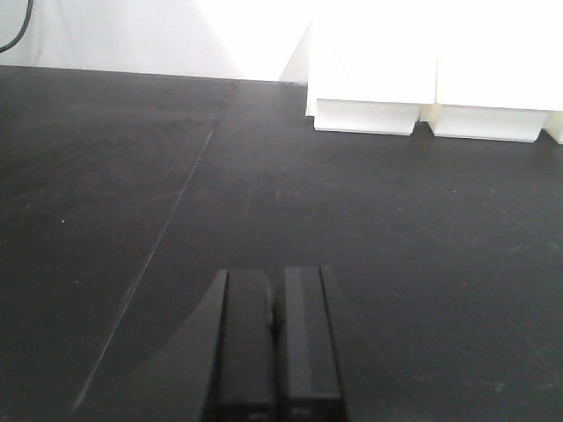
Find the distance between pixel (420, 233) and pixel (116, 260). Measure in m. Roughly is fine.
0.26 m.
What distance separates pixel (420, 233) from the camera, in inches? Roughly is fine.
16 in.
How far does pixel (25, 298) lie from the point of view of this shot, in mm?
317 mm.
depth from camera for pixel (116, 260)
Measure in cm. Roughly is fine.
35 cm.
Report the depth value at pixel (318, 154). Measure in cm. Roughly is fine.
52 cm.
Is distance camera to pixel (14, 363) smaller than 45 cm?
Yes.
